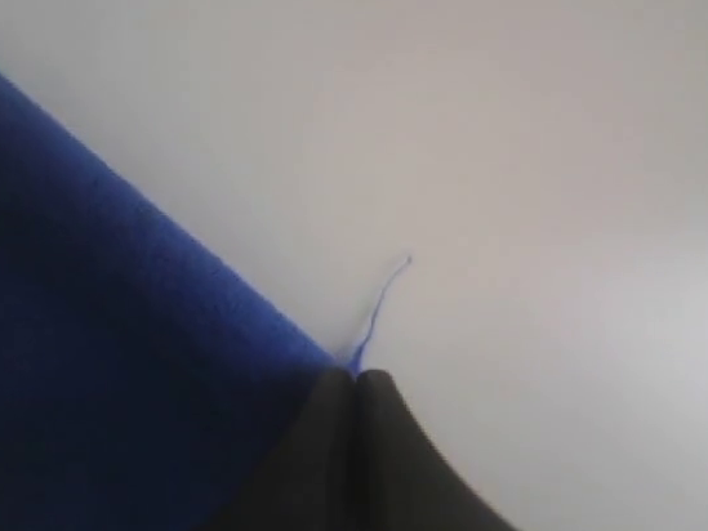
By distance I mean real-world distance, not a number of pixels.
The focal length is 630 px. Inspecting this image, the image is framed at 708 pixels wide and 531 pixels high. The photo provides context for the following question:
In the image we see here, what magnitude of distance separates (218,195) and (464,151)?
6.3cm

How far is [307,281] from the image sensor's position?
0.483 ft

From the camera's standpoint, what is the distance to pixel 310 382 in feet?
0.44

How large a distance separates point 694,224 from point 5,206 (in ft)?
0.55

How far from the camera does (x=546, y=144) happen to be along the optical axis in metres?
0.17

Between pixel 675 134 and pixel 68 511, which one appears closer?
pixel 68 511

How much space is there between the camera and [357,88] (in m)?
0.16

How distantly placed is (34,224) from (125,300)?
0.076ft

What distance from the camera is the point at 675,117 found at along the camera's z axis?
178 mm

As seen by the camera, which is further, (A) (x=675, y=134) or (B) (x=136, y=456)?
(A) (x=675, y=134)

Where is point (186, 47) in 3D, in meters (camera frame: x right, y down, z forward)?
(-0.039, -0.051, 0.147)

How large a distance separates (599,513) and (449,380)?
0.164ft

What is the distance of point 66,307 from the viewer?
127 millimetres

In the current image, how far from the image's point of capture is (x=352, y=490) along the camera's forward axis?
0.10m

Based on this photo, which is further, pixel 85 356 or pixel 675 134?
pixel 675 134

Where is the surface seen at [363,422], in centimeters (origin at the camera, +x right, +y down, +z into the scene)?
(0.1, 2.4, 9.6)

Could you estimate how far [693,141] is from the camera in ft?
0.58

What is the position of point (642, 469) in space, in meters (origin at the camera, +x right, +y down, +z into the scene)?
(0.073, 0.051, 0.163)

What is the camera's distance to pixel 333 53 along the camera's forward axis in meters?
0.15

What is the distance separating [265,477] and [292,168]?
0.279 ft

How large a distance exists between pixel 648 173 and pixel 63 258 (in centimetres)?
14.7
